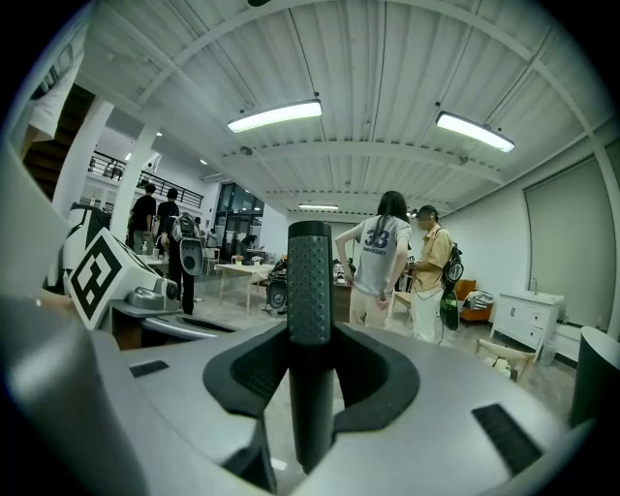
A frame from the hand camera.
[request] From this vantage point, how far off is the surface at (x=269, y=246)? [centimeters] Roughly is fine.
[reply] Depth: 467cm.
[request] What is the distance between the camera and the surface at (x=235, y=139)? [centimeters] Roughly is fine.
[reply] Maybe 202cm.
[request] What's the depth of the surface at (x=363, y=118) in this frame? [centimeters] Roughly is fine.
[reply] Looks like 149cm.
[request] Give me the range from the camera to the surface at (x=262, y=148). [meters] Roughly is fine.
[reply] It's 2.31m away.
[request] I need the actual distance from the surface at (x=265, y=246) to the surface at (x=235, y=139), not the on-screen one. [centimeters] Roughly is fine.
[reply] Looks like 323cm.
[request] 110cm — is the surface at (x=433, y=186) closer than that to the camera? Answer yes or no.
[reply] no
